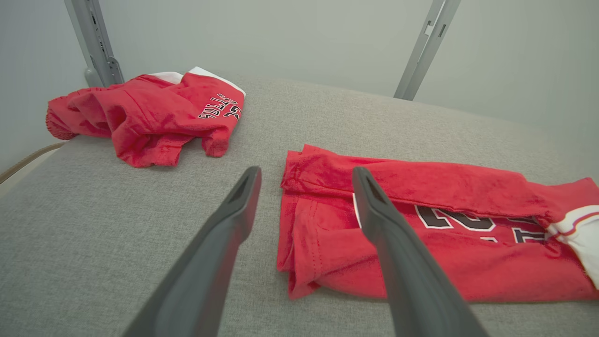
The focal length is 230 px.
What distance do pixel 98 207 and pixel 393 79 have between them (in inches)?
32.02

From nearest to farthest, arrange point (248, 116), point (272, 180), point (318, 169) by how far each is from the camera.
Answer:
point (318, 169) → point (272, 180) → point (248, 116)

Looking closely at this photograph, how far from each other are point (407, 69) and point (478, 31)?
21.8cm

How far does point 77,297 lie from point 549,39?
115.2 centimetres

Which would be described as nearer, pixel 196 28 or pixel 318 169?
pixel 318 169

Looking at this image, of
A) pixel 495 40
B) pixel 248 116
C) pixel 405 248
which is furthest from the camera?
pixel 495 40

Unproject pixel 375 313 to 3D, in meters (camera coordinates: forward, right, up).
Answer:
(0.172, 0.058, -0.118)

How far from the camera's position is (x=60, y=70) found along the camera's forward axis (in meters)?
0.547

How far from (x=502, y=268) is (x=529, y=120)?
0.972 m

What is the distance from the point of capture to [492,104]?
79.6 centimetres

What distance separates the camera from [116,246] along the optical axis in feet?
0.577

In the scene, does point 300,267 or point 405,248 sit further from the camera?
point 300,267

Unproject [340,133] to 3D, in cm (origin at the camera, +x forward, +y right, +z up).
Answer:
(32.3, 5.8, 3.9)

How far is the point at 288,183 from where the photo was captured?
21.6 centimetres

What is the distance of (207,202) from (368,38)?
2.284ft

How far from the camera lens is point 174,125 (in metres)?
0.232

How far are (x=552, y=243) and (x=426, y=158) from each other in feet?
0.494

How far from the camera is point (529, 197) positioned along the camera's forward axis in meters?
0.223

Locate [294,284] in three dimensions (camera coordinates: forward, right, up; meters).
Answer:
(0.160, -0.004, -0.087)

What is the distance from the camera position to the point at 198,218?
20.0cm

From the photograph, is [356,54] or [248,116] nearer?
[248,116]

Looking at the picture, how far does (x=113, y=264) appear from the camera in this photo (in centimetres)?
16.7

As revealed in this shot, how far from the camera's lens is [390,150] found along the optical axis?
308 millimetres
